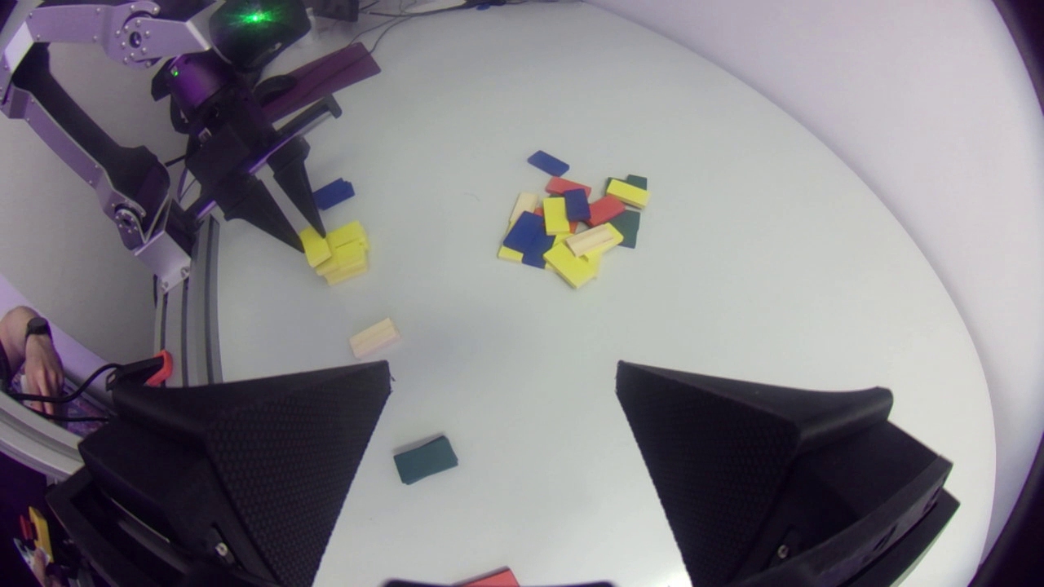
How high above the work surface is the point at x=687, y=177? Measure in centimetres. 0.0 centimeters.
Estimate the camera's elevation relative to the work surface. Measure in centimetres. 26.8 centimeters.
